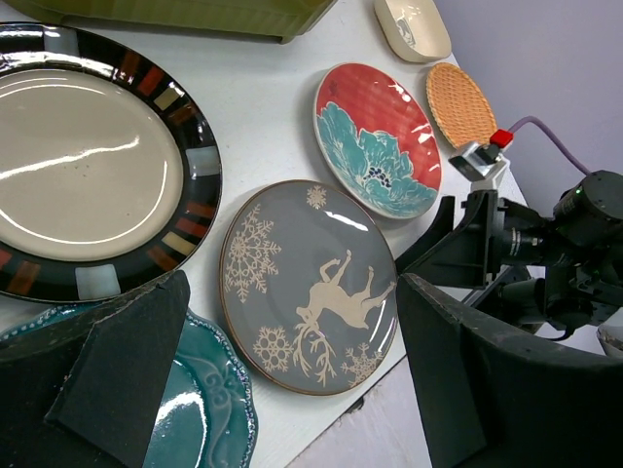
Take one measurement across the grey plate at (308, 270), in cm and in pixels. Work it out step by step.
True size ~ 20.8 cm
Edge pixels: (305, 181), (310, 393)
Size in the image = sqrt((310 - 305)**2 + (393 - 181)**2) = 212 px
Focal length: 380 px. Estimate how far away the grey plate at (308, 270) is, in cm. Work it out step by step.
Depth = focal length * true size / size in the image = 380 * 20.8 / 212 = 37.3 cm
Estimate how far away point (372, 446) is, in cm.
38.9
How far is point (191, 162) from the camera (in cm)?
34.0
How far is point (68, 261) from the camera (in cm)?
27.2
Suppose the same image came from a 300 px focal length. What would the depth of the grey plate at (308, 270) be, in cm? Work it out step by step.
Depth = focal length * true size / size in the image = 300 * 20.8 / 212 = 29.4 cm
